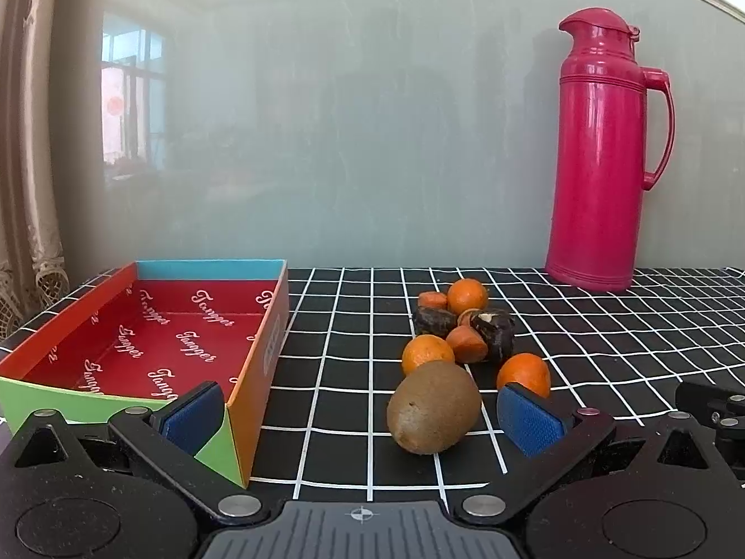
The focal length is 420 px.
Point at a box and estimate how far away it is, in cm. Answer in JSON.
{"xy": [165, 327], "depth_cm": 37.9}
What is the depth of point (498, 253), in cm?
60.6
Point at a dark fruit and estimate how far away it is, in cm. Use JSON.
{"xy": [494, 324], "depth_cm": 31.9}
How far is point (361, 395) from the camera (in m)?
0.293
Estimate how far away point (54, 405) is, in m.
0.173
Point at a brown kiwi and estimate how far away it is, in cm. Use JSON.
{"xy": [435, 407], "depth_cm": 21.9}
